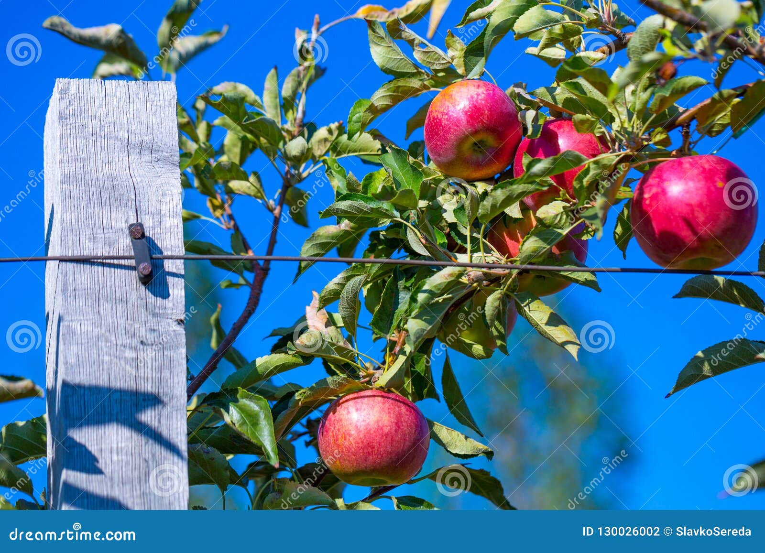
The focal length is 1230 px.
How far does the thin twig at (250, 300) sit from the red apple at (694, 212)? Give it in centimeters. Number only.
42.3
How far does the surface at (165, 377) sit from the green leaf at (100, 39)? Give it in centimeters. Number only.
45.4
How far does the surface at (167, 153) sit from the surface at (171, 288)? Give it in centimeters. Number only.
7.9
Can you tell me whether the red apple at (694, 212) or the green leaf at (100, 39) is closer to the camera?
red apple
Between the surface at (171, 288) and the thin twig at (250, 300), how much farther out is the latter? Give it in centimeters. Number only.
36.6
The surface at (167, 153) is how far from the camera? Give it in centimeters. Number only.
67.2
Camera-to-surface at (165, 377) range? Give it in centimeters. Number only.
63.4
